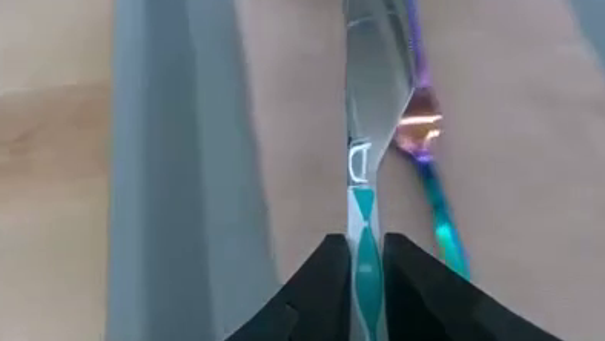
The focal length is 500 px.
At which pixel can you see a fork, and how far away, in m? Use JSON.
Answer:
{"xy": [423, 152], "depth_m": 0.155}

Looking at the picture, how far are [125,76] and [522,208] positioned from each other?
128 mm

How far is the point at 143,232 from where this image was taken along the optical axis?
0.416ft

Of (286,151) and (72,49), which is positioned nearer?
(286,151)

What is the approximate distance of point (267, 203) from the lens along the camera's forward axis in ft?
0.496

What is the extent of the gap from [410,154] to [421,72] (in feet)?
0.107

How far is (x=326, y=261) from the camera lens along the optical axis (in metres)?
0.091

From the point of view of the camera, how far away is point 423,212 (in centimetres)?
14.5

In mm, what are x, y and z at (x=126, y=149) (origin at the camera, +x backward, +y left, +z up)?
(-139, 48, 6)

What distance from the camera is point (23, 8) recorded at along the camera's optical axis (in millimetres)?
198

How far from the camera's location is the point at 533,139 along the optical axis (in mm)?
163

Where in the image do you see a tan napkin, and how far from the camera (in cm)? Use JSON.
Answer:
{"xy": [522, 152], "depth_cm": 16.1}

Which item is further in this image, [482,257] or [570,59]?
[570,59]

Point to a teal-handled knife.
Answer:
(361, 62)

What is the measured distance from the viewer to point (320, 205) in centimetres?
15.0

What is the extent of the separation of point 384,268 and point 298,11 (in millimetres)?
126

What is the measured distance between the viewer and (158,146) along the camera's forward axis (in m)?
0.145

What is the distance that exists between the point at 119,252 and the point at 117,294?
1.0 cm

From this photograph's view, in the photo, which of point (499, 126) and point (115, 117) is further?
point (499, 126)

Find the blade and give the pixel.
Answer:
(361, 31)

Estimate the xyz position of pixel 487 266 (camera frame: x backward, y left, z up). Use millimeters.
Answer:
(-141, -53, -28)
